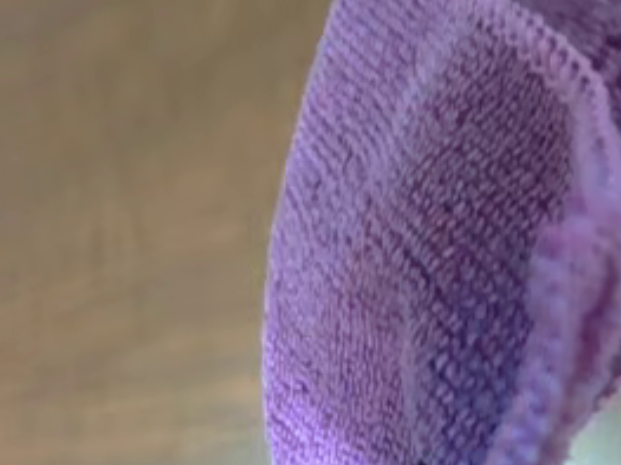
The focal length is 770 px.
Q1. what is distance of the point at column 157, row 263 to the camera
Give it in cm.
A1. 35.2 cm

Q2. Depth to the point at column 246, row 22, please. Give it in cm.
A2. 32.6 cm

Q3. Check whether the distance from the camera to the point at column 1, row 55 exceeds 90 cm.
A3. Nope

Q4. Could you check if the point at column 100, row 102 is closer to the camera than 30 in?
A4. Yep

